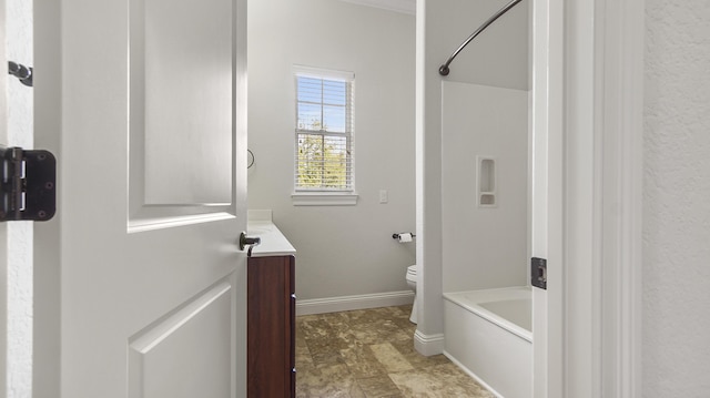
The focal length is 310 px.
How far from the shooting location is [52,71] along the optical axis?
35cm

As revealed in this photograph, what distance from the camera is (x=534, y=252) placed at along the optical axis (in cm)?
71

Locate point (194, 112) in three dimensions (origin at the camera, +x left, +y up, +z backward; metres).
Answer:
(0.34, 0.18, -0.65)

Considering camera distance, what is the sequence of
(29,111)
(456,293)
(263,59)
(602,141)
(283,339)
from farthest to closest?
1. (263,59)
2. (456,293)
3. (283,339)
4. (602,141)
5. (29,111)

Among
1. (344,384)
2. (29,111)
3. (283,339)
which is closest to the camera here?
(29,111)

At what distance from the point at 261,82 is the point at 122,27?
2374 mm

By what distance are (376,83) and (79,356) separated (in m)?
2.93

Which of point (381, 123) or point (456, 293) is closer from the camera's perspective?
point (456, 293)

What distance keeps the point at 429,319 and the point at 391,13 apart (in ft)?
9.06

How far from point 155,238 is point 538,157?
77 cm

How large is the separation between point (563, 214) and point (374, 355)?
178 centimetres

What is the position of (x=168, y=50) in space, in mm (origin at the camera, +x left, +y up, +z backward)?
(341, 271, -561)

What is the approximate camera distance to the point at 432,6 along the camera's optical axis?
80.4 inches

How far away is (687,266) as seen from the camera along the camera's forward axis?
1.73 feet

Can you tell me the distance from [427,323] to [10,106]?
2.15 m

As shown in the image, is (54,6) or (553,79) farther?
(553,79)

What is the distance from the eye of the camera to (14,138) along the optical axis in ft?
1.09

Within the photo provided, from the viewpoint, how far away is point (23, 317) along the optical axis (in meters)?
0.33

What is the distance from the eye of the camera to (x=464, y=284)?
2160 millimetres

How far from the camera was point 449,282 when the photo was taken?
6.98 feet

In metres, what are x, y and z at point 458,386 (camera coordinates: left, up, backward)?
(-0.58, -1.04, -1.71)

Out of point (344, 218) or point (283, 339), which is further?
point (344, 218)

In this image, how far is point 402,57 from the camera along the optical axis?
3.02 meters
